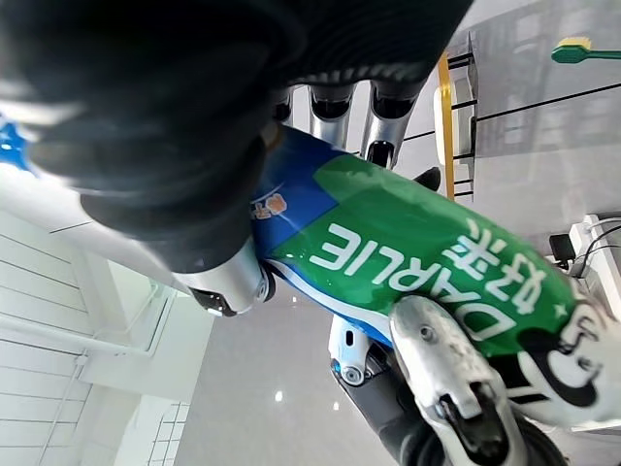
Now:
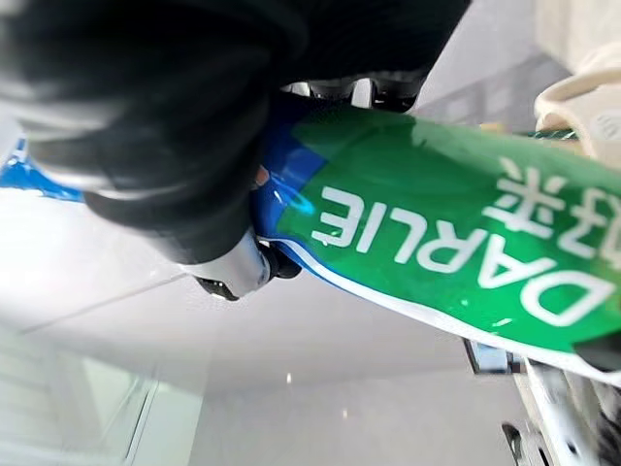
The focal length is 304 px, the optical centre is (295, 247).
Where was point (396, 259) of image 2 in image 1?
moved
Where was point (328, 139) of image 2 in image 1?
moved
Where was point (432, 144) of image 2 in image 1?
moved
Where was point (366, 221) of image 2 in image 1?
moved
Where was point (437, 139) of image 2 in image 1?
moved
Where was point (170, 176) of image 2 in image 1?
on the gripper
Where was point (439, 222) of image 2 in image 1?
moved
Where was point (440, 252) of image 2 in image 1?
moved
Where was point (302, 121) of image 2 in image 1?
moved
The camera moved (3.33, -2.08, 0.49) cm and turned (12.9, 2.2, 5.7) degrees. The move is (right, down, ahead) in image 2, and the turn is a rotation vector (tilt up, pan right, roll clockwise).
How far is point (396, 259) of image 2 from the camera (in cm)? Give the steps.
In image 1: it moved, so can't triangulate
Depth by eye ~ 8.1 cm
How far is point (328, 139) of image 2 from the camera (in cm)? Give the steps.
In image 1: it moved, so can't triangulate
Depth by eye ~ 8.4 cm
